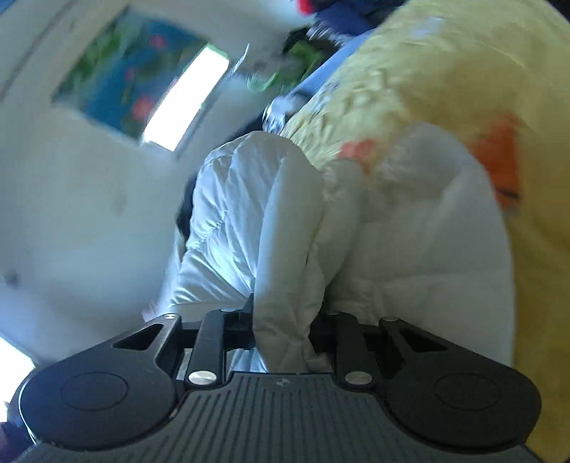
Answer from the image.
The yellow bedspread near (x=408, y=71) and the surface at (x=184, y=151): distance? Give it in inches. Estimated: 84.3 in.
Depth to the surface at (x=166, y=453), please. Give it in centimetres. About 3.4 cm.
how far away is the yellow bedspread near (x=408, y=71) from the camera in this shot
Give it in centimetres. It's about 26.2 cm away.
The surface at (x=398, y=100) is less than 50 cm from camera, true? Yes
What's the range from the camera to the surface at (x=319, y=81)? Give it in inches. 25.2 in or so.
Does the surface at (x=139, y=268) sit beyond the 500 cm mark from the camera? No
